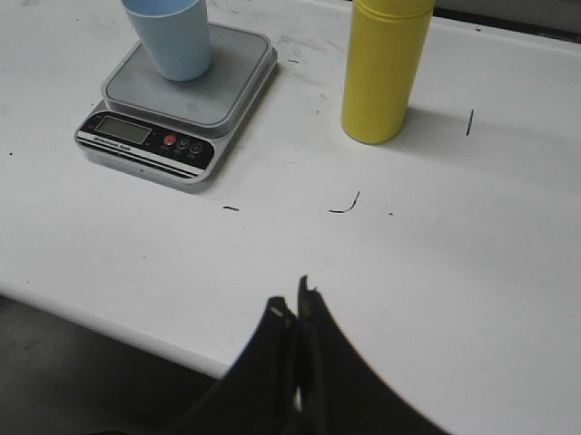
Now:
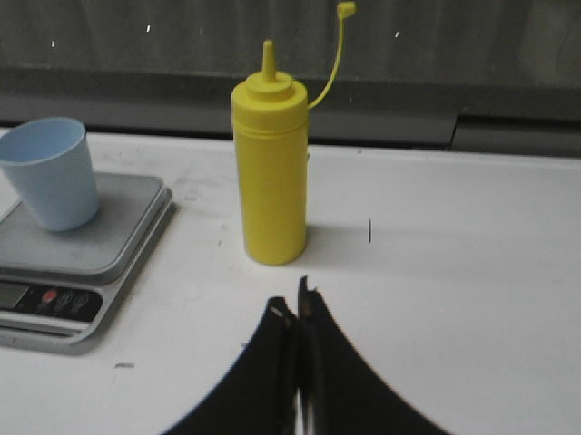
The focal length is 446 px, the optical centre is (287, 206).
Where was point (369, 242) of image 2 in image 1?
[468, 135]
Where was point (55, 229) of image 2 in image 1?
[173, 78]
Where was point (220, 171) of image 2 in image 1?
[324, 34]
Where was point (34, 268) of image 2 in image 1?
[156, 113]
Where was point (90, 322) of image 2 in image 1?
[204, 169]
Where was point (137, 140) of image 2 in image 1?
out of view
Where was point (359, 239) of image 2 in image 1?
[457, 130]
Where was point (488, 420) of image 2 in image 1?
[536, 315]
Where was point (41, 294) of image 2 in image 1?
[162, 136]
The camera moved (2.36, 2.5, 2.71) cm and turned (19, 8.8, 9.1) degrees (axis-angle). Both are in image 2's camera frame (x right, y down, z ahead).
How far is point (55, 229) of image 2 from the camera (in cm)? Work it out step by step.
Match in image 1: (173, 78)
Lens distortion: small
Corrected for the turn = (173, 78) rotated by (-19, -8.8, -9.1) degrees = (93, 252)
Disparity in x = 93 − 55 = 38 px
Pixels from centre = 93 − 287 = -194 px
Depth = (focal length × move right − pixels from centre × move ahead) ÷ disparity = (446 × 2.36 − (-194) × 2.71) ÷ 38 = (1052.56 − (-525.74)) ÷ 38 = 1578.3 ÷ 38 = 41.5 cm
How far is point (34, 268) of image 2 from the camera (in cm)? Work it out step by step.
Match in image 1: (156, 113)
Lens distortion: small
Corrected for the turn = (156, 113) rotated by (-19, -8.8, -9.1) degrees = (76, 290)
Disparity in x = 76 − 34 = 42 px
Pixels from centre = 76 − 287 = -211 px
Depth = (focal length × move right − pixels from centre × move ahead) ÷ disparity = (446 × 2.36 − (-211) × 2.71) ÷ 42 = (1052.56 − (-571.81)) ÷ 42 = 1624.37 ÷ 42 = 38.7 cm
